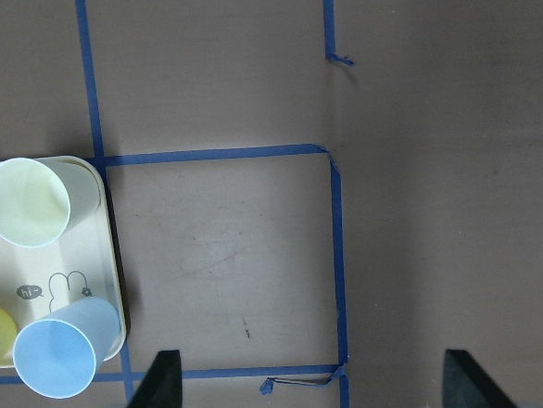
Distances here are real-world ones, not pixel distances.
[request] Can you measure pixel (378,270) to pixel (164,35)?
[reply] 31.9 cm.
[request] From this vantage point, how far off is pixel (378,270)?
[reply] 44.7 cm.
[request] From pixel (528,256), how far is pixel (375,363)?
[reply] 19.5 cm.
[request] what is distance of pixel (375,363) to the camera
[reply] 46.4 cm.
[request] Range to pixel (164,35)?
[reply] 42.1 cm.
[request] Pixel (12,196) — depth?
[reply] 40.6 cm.
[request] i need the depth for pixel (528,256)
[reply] 43.5 cm.
